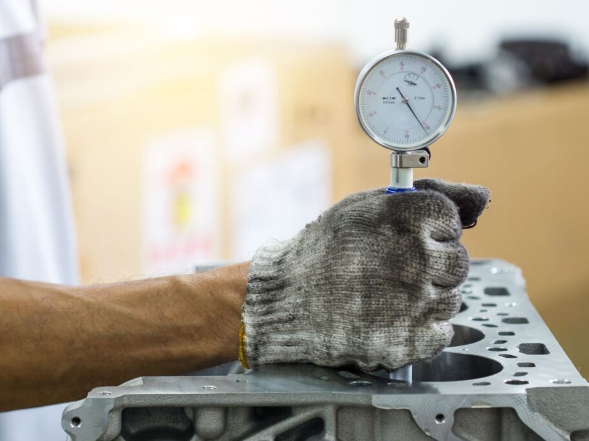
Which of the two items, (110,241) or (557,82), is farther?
(557,82)

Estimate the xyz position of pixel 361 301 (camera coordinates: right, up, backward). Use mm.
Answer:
(76, -92, -887)

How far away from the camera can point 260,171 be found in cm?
312

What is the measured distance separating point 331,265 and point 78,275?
1051mm

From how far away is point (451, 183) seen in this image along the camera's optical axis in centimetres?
99

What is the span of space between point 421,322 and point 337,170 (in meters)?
2.66

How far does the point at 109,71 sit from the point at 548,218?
2.34m

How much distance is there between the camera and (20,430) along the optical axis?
144cm

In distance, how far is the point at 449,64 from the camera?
4011mm

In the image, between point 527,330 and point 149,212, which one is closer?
point 527,330

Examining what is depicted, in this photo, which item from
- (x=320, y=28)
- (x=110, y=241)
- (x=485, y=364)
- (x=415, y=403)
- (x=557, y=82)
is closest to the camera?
(x=415, y=403)

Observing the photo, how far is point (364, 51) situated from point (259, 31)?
2.32 feet

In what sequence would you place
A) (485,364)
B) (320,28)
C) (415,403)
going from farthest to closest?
(320,28) → (485,364) → (415,403)

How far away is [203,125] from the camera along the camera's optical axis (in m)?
2.82

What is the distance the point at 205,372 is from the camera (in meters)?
1.12

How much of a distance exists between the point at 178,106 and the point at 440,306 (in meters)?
1.97

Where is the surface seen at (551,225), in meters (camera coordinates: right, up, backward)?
(1.26, -0.03, -3.83)

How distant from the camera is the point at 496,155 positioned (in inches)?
146

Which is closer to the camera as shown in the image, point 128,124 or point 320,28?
point 128,124

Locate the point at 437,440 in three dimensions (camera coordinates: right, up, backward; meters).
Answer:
(0.15, -0.23, -0.81)

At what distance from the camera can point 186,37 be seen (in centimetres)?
272

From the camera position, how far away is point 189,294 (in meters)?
1.01

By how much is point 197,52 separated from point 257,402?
2.12m
